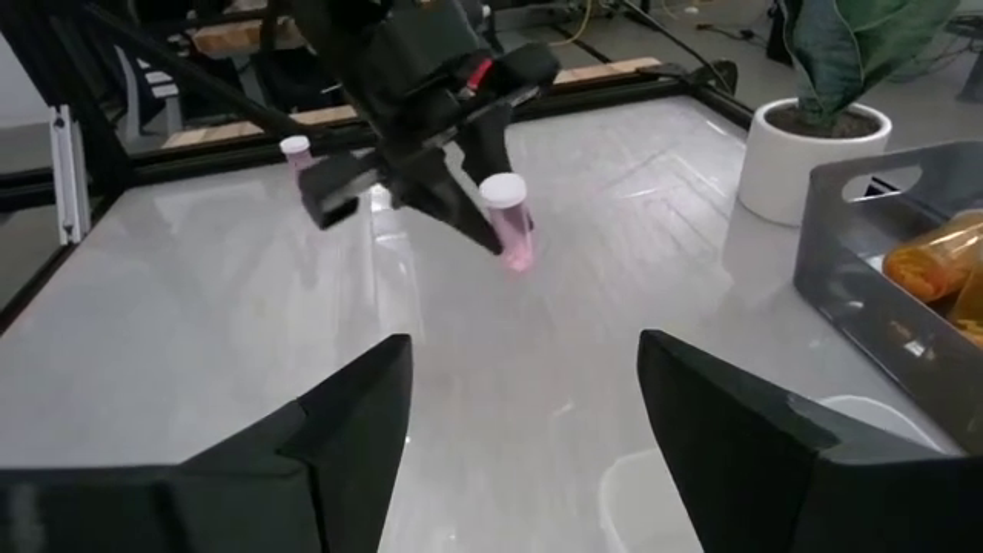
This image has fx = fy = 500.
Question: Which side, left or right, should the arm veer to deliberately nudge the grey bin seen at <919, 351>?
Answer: Right

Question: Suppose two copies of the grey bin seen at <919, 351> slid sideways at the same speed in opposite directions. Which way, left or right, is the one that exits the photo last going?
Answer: Left

